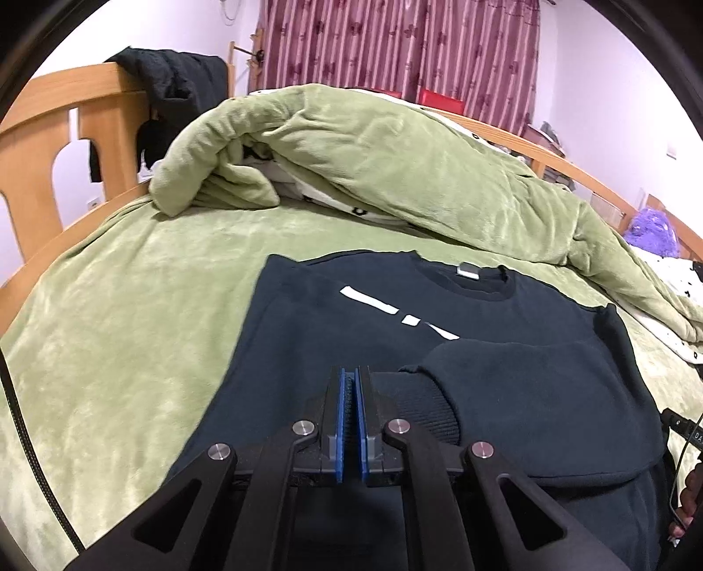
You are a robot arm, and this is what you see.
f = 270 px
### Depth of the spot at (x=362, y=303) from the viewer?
10.1 inches

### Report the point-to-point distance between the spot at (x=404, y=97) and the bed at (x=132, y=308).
84.2 inches

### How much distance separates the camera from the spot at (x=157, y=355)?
7.9 inches

